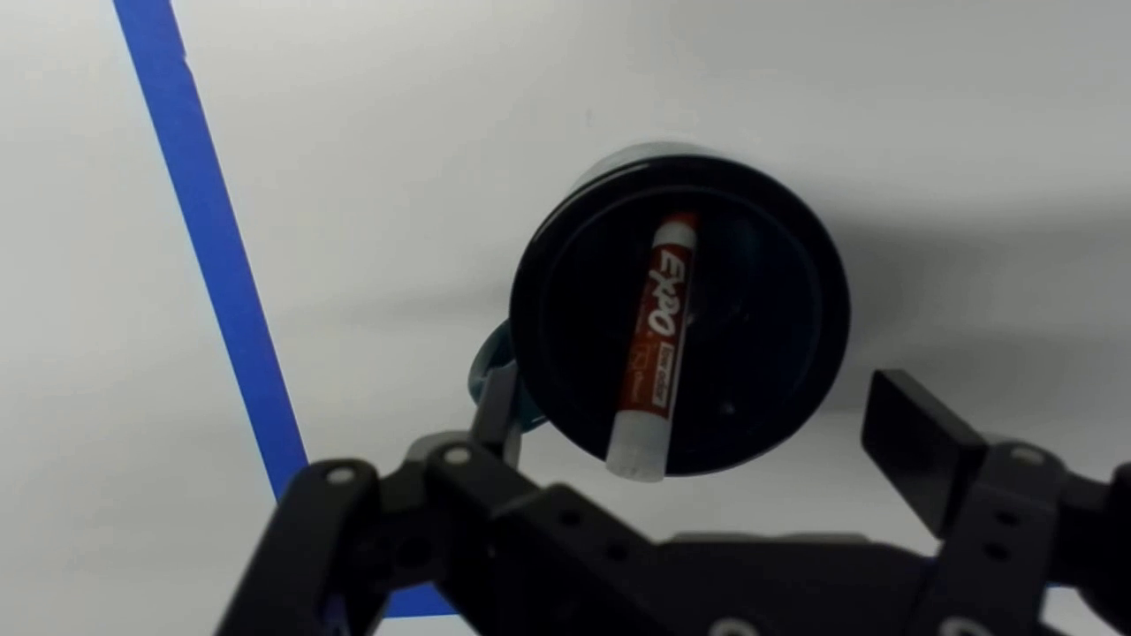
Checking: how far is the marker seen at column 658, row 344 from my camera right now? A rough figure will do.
The depth is 21 cm.

